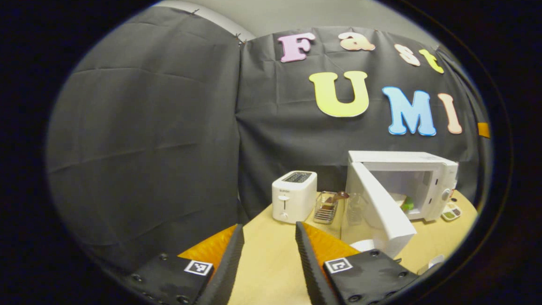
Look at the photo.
Relative to the camera, point 204,50 sits at a depth of 26.6 inches.
Between point 305,185 and point 369,119, the one closer to the camera is point 305,185.
Between point 252,159 and point 245,232, the lens is nearest to point 245,232.
Point 280,135 lies at roughly 33.8 inches from the camera.
From point 368,102 to point 305,185 it is 24.8 inches.
